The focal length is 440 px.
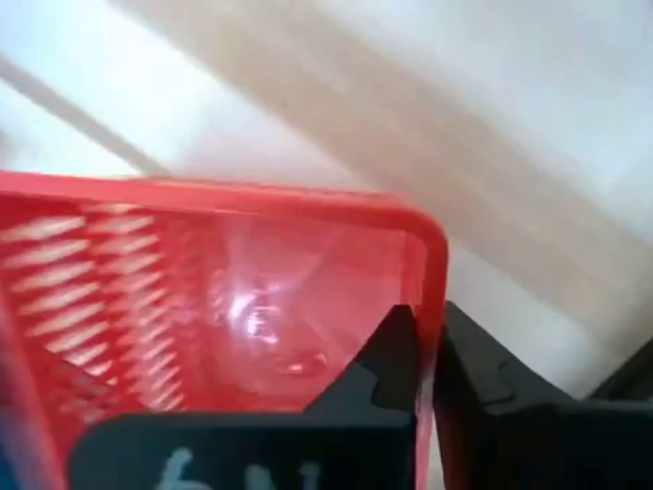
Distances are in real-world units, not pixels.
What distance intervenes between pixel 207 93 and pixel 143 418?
0.130 m

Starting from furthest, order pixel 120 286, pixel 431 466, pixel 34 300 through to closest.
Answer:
pixel 431 466 > pixel 120 286 > pixel 34 300

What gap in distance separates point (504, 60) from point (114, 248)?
0.441 feet

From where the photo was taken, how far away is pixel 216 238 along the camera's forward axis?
0.164 m

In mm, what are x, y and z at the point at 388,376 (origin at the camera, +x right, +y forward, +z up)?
(10, 68, -20)

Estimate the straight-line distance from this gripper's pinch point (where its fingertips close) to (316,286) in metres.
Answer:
0.064

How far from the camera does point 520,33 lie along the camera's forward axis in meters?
0.125

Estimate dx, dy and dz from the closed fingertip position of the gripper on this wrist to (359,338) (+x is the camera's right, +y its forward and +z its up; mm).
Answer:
(-8, 64, -17)

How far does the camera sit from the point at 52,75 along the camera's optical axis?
6.15 inches

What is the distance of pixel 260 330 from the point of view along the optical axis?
177mm

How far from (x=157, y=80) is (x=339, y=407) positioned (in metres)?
0.131

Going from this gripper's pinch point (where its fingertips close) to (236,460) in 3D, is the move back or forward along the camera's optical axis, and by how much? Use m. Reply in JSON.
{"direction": "back", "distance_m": 0.072}

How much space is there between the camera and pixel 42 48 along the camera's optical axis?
15.3cm

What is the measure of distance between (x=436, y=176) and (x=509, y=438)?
0.107 meters

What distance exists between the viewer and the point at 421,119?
0.457ft

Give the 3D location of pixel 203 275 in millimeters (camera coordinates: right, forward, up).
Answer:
(-45, 170, -12)

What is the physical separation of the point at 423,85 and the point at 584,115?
5.1 centimetres

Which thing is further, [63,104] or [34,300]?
[63,104]

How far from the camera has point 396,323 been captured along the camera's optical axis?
0.091 metres

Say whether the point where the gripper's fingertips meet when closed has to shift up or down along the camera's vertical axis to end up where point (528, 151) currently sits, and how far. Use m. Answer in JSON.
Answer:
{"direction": "up", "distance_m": 0.050}

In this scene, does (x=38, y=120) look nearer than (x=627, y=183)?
No

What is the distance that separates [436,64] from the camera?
0.434 feet

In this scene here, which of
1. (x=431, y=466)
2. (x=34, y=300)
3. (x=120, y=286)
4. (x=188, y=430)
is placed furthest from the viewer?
(x=431, y=466)

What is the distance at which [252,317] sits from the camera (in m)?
0.176

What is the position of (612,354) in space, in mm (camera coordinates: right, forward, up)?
(109, 158, -42)

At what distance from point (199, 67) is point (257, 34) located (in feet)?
0.073

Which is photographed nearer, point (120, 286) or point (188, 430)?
point (188, 430)
